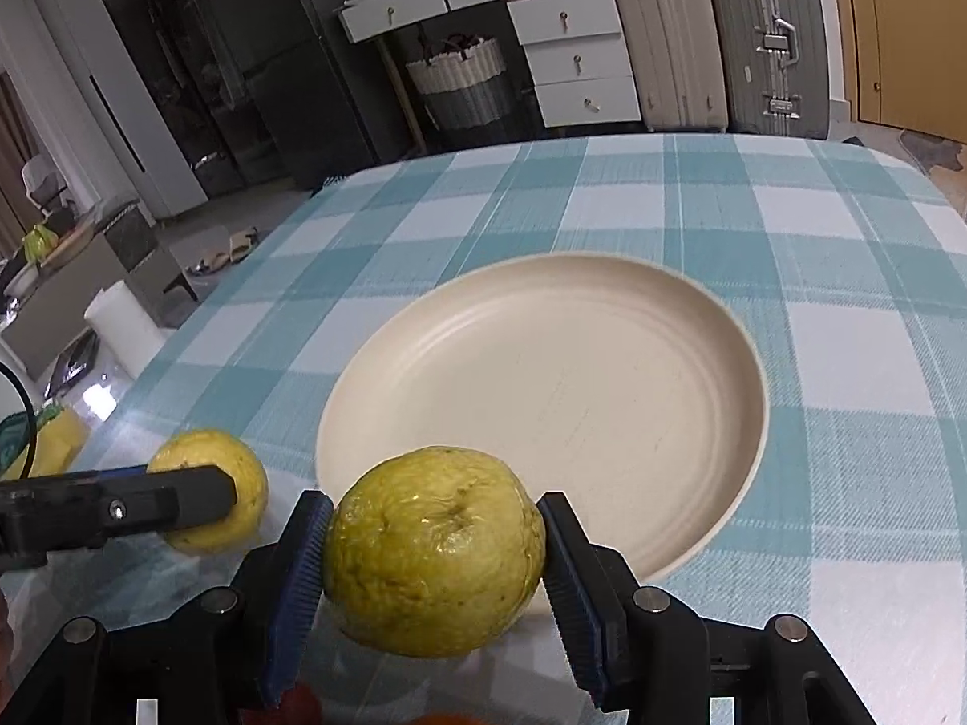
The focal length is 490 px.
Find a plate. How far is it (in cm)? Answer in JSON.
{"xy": [617, 386], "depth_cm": 21.4}
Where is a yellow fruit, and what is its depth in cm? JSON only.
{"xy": [434, 545], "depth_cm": 8.9}
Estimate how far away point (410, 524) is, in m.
0.091
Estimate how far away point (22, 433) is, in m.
0.468
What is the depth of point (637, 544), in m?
0.161
